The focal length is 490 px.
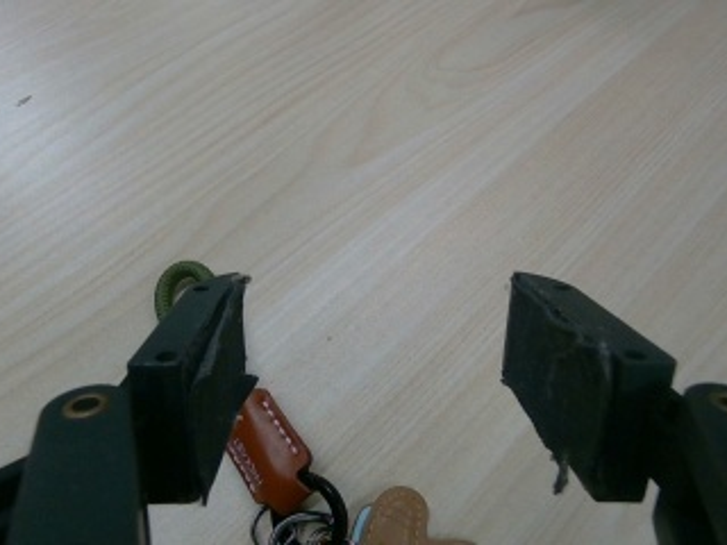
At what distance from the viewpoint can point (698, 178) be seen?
0.814ft

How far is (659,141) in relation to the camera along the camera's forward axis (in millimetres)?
258

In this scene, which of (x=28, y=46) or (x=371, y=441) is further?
(x=28, y=46)

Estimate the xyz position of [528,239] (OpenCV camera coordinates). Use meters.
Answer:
(0.073, -0.015, 0.224)

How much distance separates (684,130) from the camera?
264 millimetres

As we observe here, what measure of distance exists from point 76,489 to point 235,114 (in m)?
0.227

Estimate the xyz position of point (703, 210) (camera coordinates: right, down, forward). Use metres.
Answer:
(0.159, -0.029, 0.238)

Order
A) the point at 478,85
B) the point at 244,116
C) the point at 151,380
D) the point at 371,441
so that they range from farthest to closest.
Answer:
the point at 478,85, the point at 244,116, the point at 371,441, the point at 151,380

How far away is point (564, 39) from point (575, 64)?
2.2cm

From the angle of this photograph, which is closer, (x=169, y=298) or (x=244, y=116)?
(x=169, y=298)

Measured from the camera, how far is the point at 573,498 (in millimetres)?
173

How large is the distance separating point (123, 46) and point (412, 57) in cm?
16.3

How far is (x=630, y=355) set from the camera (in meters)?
0.074

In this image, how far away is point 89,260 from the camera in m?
0.205

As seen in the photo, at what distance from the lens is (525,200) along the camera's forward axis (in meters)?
0.235

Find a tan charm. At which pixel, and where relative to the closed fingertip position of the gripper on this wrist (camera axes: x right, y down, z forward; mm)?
[407,516], offset (11, 73, 48)

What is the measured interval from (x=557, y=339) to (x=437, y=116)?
0.640 ft

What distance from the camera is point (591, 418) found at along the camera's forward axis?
7.6 cm

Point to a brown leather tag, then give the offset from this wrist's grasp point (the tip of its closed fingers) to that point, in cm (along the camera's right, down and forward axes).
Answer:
(271, 450), offset (-3.4, 5.1, 4.6)
